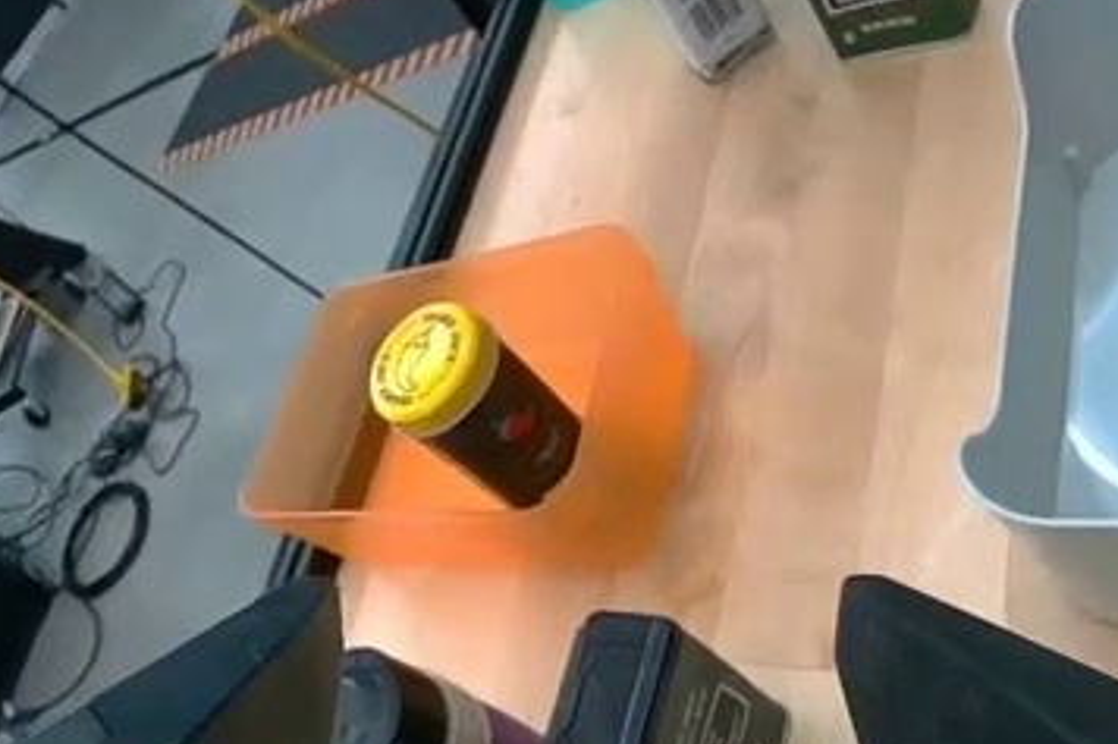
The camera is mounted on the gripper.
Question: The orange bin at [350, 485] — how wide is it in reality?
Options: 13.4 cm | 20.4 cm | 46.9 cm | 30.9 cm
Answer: 13.4 cm

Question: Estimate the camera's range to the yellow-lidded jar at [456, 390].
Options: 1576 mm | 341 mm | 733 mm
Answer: 341 mm

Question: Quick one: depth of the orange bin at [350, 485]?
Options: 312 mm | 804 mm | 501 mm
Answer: 501 mm

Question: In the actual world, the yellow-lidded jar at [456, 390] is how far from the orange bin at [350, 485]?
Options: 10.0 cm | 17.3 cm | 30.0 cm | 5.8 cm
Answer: 17.3 cm

